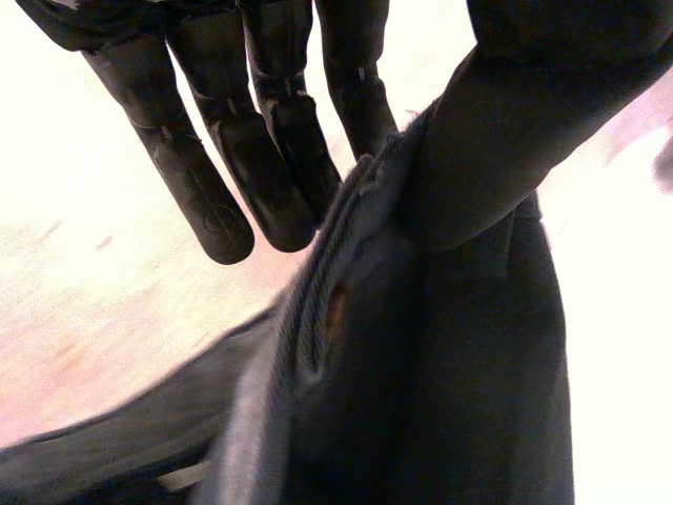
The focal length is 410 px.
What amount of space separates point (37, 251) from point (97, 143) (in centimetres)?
15.8

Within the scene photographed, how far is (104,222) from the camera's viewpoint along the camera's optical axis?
51.9cm

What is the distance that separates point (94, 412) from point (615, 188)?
2.740ft

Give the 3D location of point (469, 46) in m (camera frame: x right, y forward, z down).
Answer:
(0.250, 0.775, -0.396)

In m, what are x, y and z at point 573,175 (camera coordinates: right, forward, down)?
(0.447, 0.775, -0.153)

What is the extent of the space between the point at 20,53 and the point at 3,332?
364 millimetres

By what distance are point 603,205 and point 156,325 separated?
2.334 ft

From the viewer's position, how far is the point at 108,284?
19.80 inches

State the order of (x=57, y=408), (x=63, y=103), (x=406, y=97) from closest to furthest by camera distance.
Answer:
(x=57, y=408), (x=63, y=103), (x=406, y=97)

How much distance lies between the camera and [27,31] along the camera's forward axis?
548mm

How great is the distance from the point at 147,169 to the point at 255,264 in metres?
0.191

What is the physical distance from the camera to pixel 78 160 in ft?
1.729

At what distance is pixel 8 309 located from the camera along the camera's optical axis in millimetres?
467

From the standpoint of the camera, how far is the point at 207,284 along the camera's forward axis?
1.761ft

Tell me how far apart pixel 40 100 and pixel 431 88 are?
0.592 meters

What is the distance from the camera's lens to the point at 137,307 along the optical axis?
50.6 centimetres

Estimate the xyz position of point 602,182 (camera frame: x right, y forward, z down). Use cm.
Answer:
(49.6, 76.8, -13.8)

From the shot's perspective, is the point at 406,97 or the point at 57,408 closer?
the point at 57,408

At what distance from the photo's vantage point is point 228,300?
1.770 ft

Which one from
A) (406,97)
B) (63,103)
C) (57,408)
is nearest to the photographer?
(57,408)

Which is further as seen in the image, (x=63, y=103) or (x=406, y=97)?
(x=406, y=97)

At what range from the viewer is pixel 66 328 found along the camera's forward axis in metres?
0.479
